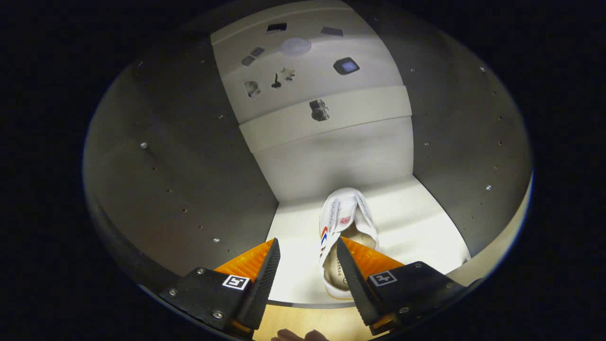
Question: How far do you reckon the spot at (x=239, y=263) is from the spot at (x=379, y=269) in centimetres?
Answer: 9.8

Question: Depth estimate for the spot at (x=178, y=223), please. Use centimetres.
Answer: 17.5

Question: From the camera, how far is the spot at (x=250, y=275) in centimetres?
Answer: 7.4

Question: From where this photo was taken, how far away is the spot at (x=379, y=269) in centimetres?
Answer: 7.6

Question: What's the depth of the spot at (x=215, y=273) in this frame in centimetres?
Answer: 6.3

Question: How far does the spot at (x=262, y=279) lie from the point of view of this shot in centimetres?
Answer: 7.3

